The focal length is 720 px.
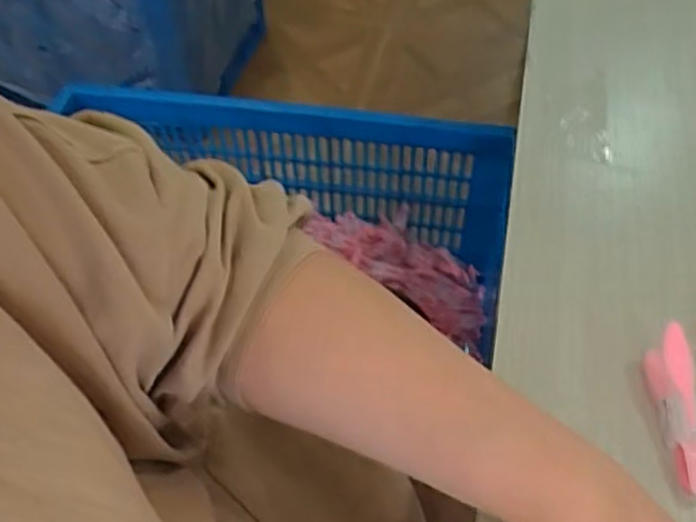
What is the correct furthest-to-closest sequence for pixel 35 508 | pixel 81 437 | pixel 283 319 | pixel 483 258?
pixel 483 258, pixel 283 319, pixel 81 437, pixel 35 508

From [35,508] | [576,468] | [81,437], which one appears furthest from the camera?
[576,468]

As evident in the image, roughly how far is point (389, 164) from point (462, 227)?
15.7cm

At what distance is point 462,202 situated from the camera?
107.6cm

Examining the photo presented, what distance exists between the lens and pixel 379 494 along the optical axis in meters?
0.434

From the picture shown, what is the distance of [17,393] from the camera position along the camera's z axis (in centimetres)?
21.0

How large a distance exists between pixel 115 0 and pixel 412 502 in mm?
1079

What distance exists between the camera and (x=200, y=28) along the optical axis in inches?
48.28

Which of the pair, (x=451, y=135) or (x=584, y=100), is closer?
(x=584, y=100)

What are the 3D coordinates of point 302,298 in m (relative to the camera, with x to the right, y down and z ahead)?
(-0.020, 0.017, 0.330)

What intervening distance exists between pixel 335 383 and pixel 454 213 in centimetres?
80.7

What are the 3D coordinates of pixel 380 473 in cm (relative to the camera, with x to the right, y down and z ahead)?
(2.0, 13.1, 44.2)

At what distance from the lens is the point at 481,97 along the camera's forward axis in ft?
5.114

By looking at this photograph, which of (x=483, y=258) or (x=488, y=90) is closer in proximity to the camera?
(x=483, y=258)

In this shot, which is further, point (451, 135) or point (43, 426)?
point (451, 135)

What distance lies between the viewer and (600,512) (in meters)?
0.253

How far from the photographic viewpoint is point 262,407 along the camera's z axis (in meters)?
0.340

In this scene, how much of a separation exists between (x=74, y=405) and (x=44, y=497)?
2.9 cm

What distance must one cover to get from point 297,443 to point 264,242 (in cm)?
16.9

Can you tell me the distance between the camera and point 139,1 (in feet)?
4.023

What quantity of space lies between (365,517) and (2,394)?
0.893 ft

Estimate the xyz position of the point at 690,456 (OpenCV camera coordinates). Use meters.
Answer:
(0.161, 0.092, 0.330)

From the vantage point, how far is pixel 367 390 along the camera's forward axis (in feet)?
1.023
